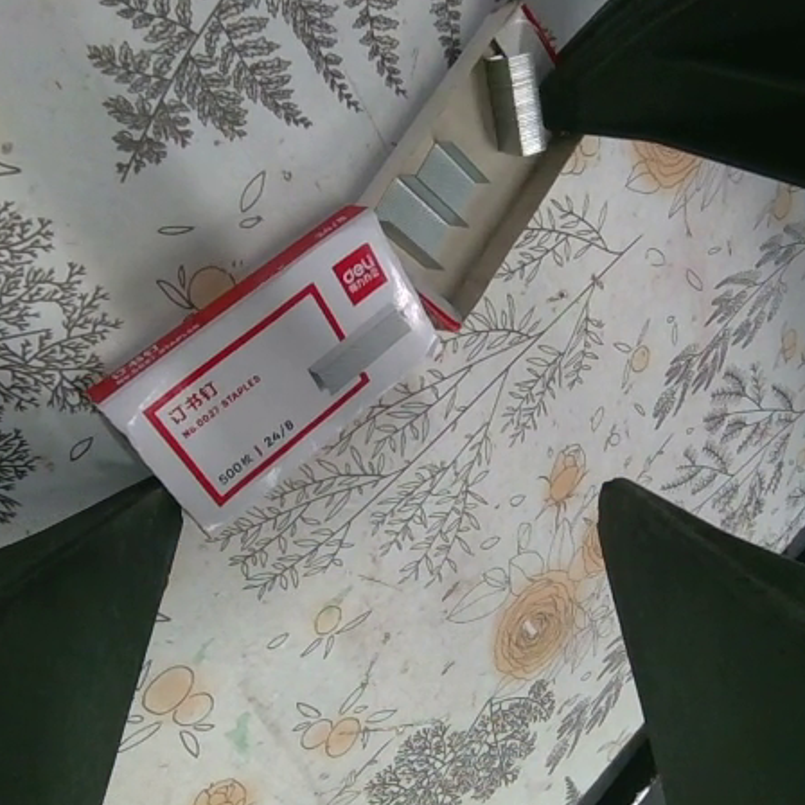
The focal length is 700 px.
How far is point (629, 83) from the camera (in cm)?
15.2
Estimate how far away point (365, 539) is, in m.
0.19
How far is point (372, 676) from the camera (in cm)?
20.3
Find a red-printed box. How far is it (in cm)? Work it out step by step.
Location: (256, 383)
Edge pixels: (147, 463), (405, 277)
Apparent span = sqrt((405 - 147)**2 + (463 - 277)**2) = 318 px
Physical span ~ 6.8 cm
Depth = focal length * physical span / apparent span = 700 * 6.8 / 318 = 15.0 cm
